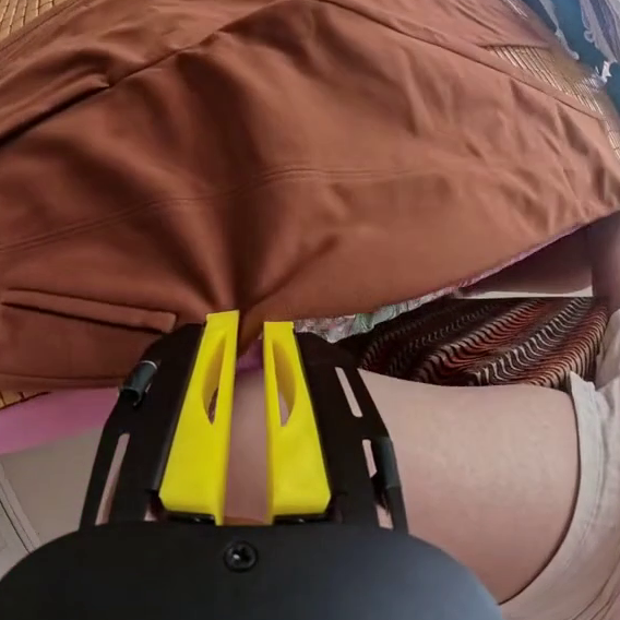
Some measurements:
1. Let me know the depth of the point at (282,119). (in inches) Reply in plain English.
Measured from the camera, the point at (282,119) is 9.3 inches away.
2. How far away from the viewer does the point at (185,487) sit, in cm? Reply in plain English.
In this image, the depth of the point at (185,487) is roughly 5.9 centimeters.
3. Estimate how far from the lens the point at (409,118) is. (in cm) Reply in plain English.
The camera sees the point at (409,118) at a depth of 29.3 centimeters.
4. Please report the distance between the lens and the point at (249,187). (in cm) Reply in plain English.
The camera is separated from the point at (249,187) by 22.1 centimeters.
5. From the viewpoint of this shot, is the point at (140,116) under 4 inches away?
no
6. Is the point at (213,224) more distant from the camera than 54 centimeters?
no
